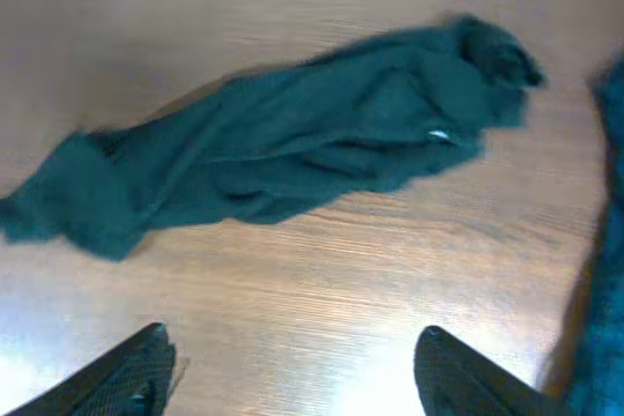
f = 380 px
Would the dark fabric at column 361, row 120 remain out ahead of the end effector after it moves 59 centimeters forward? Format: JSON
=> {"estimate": false}
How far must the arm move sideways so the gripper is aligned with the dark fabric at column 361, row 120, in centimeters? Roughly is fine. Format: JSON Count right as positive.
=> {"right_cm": 6}
